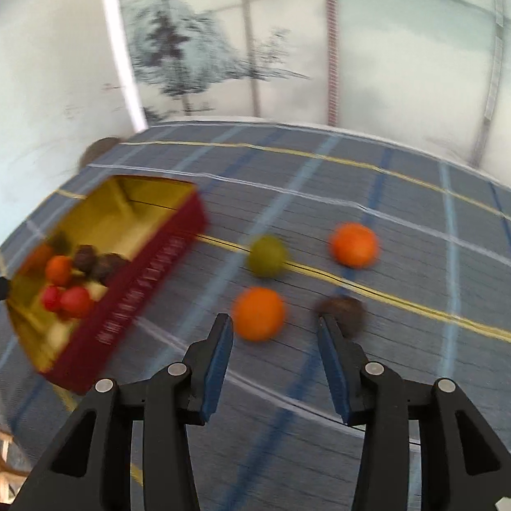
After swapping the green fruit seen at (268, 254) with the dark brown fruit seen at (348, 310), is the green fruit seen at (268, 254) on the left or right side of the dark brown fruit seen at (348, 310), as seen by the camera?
Right.
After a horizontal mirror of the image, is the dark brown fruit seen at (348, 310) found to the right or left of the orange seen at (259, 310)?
Left.
